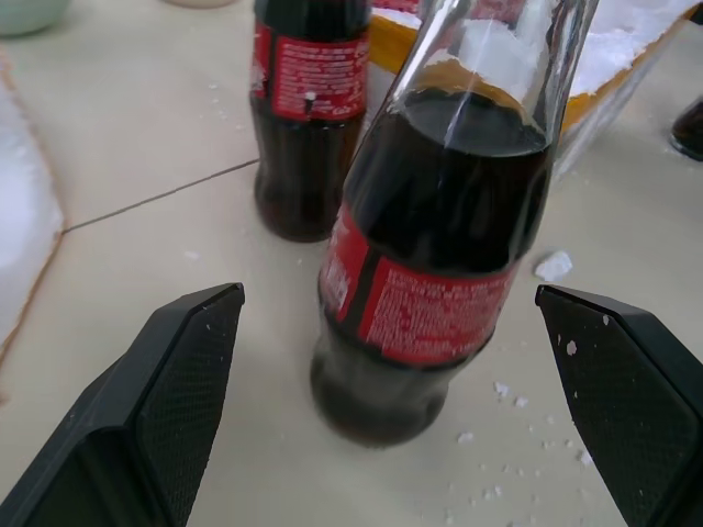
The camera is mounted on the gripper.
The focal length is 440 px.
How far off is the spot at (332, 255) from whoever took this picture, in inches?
4.9

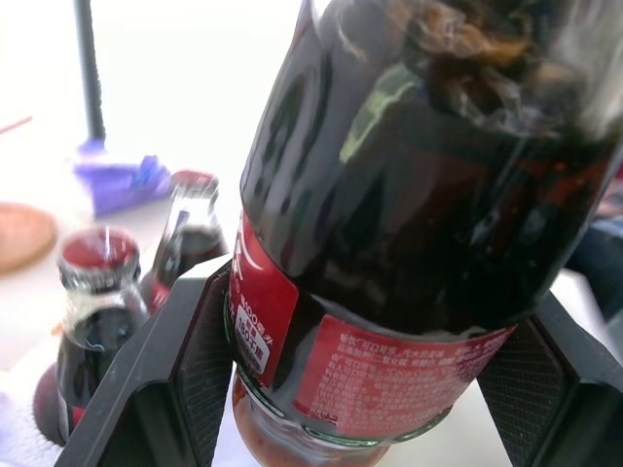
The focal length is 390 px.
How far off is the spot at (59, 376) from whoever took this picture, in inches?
7.2

